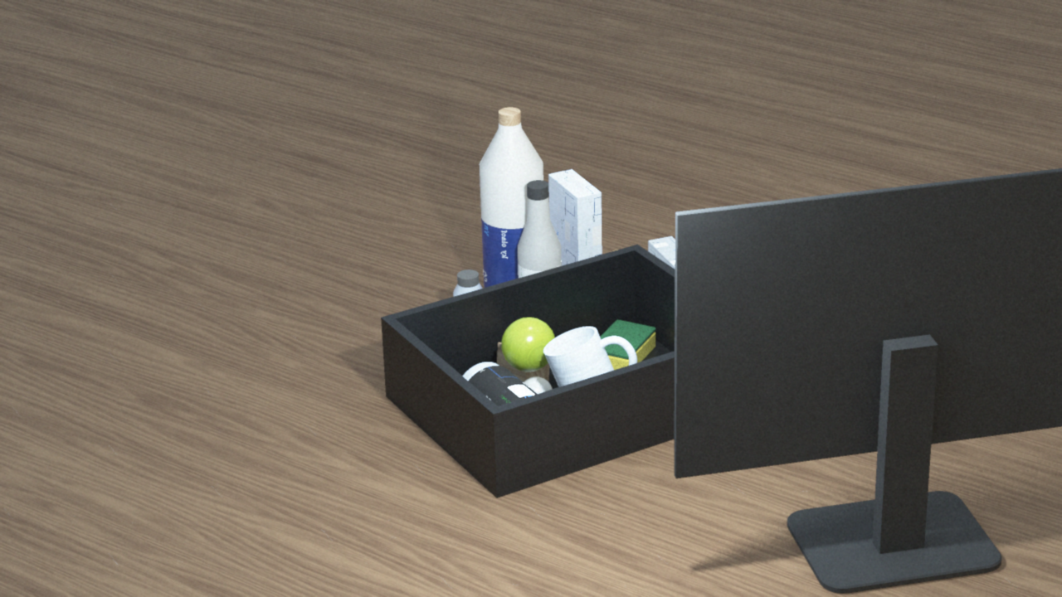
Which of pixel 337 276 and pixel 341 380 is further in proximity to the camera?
pixel 337 276

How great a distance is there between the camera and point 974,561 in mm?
2572

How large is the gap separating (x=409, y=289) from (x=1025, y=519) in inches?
39.56

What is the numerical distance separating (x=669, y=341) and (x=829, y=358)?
0.583 m

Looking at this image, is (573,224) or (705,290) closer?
(705,290)

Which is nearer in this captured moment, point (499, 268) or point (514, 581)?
point (514, 581)

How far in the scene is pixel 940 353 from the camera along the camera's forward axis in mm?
2514

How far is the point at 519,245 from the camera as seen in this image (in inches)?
119.70

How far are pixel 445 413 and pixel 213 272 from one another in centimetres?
64.9

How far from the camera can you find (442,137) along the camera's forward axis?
3750 mm

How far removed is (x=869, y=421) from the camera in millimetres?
2535

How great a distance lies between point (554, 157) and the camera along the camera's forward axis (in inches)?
144.13

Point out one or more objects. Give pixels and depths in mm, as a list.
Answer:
- box (575,215): 3138 mm

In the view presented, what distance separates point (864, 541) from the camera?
102.97 inches

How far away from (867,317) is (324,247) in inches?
45.02

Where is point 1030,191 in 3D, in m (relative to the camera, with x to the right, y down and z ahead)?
(0.548, -0.118, 2.443)

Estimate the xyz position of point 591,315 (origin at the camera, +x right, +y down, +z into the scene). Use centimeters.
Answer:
(8.4, 2.4, 307.9)

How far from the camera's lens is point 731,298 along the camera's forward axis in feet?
7.954
